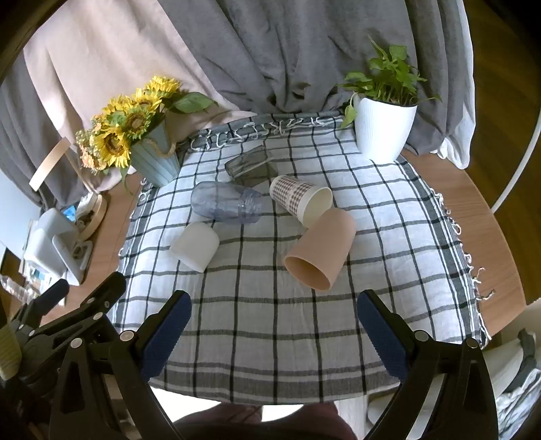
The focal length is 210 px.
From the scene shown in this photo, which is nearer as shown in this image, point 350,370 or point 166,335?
point 166,335

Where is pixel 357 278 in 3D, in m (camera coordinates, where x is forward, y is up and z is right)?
(0.289, -0.068, 0.125)

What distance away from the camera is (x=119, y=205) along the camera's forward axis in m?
0.513

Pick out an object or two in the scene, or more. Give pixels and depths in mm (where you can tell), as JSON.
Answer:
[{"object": "dark glass", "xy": [252, 165]}, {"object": "white cup", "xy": [196, 245], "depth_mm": 305}, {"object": "white plant pot", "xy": [384, 130], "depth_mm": 338}, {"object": "peach cup", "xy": [321, 254], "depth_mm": 248}, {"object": "sunflower vase", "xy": [154, 159], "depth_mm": 421}, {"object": "clear bluish cup", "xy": [225, 202]}]

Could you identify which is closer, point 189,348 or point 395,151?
point 189,348

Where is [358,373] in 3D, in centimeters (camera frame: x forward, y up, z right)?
(21.4, -18.7, 11.3)

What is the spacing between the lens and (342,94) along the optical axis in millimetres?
473

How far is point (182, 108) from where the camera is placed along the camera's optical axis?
0.386 meters

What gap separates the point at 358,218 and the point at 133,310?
0.455 m

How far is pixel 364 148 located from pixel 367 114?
0.101 metres

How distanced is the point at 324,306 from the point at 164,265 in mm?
296

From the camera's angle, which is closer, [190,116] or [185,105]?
[185,105]

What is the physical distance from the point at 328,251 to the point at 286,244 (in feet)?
0.333

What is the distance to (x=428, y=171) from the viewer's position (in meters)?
0.385

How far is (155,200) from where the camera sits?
472mm

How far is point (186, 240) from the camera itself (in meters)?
0.304

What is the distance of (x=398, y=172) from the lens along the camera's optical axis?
1.273 ft

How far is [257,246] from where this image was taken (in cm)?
34.8
